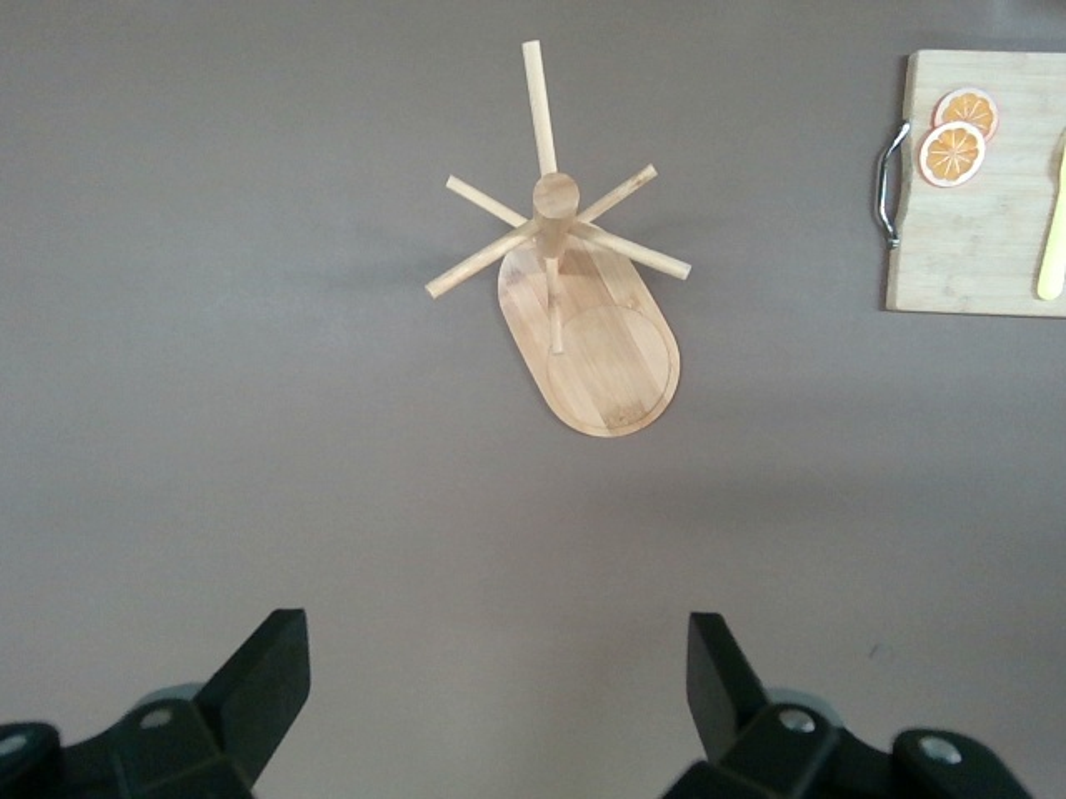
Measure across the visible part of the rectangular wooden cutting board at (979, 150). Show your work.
True span ≈ 23.9 cm
Endpoints: (975, 314), (982, 53)
Apparent span = √((982 - 975)² + (314 - 53)²) = 261 px
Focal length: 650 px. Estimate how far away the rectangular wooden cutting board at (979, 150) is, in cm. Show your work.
Depth = focal length × true span / apparent span = 650 × 23.9 / 261 = 59.5 cm
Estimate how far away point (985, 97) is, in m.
0.59
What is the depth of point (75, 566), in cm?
65.6
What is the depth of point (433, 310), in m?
0.63
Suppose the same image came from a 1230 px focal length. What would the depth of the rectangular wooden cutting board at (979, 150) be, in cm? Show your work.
Depth = focal length × true span / apparent span = 1230 × 23.9 / 261 = 112.6 cm
